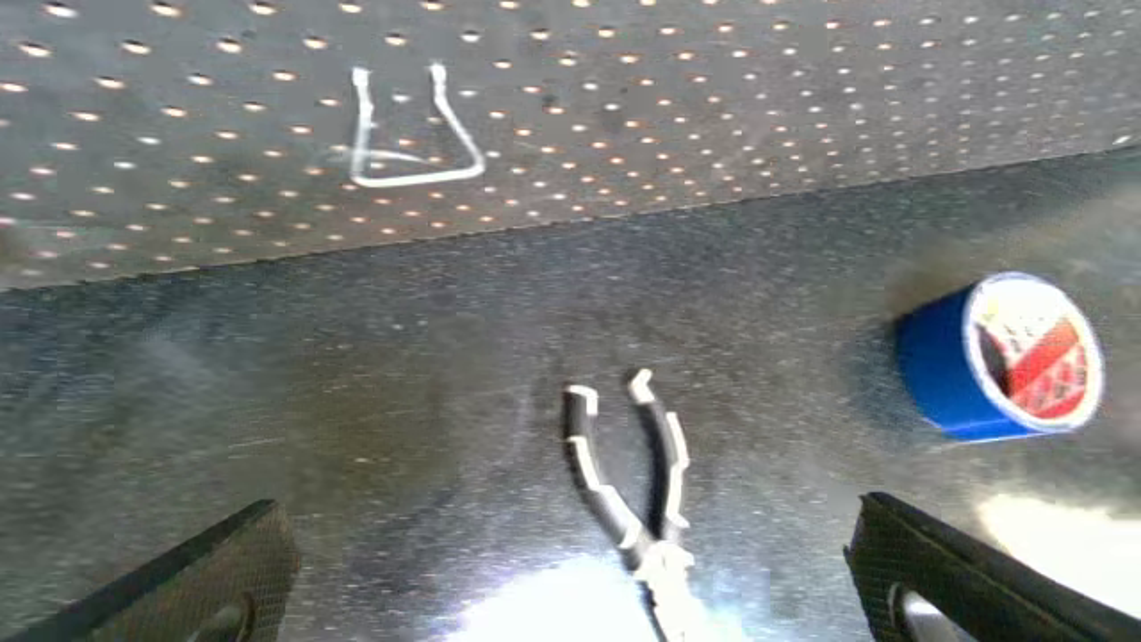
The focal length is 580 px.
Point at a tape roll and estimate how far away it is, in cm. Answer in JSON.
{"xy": [1001, 353], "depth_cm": 36.0}
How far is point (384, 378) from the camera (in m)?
0.286
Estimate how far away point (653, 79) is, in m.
0.244
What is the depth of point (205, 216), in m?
0.259
